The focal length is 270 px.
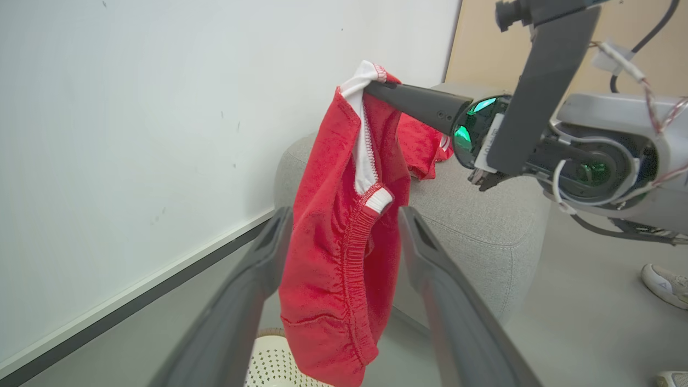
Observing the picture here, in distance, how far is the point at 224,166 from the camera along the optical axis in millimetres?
632

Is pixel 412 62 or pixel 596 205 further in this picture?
pixel 412 62

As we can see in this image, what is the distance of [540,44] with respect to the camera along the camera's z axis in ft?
0.472

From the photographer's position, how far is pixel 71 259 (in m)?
0.443

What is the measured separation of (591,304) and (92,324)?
118.5 centimetres

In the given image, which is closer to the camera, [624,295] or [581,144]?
[581,144]

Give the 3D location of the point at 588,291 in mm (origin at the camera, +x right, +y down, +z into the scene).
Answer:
(679, 272, 690)

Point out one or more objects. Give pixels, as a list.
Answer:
- garment (344, 248)

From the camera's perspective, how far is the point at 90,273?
1.554 ft

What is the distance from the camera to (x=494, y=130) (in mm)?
166

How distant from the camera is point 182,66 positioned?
1.611ft

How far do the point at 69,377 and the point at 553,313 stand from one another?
42.44 inches

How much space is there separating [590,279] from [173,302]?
3.694 feet

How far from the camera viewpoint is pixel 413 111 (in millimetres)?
197

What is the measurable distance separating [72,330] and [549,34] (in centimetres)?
79.5

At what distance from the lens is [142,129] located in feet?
1.555

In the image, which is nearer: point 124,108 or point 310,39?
point 124,108

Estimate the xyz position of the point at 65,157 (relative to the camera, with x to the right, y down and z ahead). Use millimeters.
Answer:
(-442, -58, 399)
